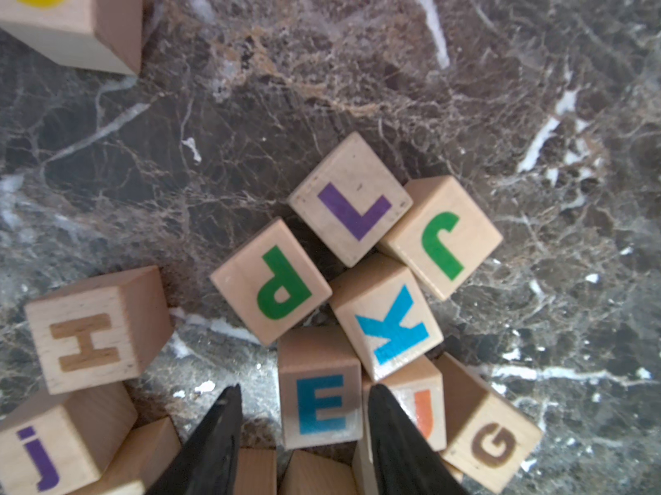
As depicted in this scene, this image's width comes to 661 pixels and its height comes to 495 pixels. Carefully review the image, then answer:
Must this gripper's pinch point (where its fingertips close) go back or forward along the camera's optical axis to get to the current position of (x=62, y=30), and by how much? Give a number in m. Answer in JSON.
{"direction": "back", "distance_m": 0.027}

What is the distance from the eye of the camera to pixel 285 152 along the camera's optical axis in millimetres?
112

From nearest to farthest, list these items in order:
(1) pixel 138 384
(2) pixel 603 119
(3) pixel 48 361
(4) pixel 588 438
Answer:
(3) pixel 48 361, (1) pixel 138 384, (2) pixel 603 119, (4) pixel 588 438

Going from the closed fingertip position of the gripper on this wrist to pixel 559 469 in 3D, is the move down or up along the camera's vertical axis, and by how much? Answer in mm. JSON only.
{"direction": "down", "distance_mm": 59}

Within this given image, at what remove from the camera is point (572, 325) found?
0.490 ft

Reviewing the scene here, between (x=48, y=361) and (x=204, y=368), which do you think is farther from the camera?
(x=204, y=368)

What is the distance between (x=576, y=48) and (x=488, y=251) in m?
0.099

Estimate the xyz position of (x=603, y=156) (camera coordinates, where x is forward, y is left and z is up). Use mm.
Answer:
(139, -122, 39)

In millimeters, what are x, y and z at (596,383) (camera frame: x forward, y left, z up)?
(157, -132, -64)

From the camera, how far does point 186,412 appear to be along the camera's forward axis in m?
0.120

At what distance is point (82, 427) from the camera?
0.088 meters

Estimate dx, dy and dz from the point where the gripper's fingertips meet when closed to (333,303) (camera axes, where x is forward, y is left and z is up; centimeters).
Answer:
(0.5, -1.1, 2.9)

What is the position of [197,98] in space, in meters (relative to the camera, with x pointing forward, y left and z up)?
(0.103, 0.053, 0.055)

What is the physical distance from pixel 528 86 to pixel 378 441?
0.145m

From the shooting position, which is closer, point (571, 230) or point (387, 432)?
point (387, 432)

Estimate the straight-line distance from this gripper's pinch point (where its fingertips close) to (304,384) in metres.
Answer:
0.004

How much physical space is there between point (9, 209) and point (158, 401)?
0.095 m

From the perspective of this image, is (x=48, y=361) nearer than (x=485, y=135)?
Yes

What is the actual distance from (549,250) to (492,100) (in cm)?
7.0

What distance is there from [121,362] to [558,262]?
0.607 ft

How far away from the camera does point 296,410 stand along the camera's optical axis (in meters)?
0.097

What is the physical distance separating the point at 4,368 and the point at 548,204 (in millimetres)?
246

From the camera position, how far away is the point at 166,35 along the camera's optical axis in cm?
9.7

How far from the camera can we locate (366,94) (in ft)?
0.377

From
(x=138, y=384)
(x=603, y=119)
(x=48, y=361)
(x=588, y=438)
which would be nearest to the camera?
(x=48, y=361)

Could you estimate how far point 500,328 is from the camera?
14.2 centimetres

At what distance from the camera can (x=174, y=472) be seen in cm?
5.8
